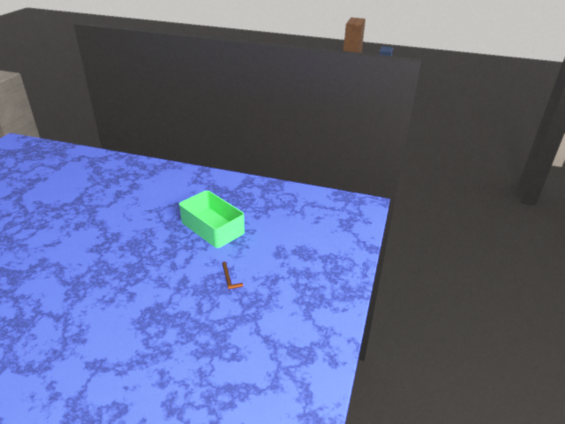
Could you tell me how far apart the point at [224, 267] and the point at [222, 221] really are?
13cm
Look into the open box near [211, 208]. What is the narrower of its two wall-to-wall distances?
6cm
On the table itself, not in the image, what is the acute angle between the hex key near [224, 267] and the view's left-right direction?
75 deg
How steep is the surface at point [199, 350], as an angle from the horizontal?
0 deg
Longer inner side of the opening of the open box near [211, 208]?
10cm
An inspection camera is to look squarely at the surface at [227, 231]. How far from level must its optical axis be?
0 deg
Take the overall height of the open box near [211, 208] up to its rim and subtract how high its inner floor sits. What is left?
4cm
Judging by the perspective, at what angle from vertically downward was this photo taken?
55 deg
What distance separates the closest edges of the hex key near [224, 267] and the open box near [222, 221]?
4cm
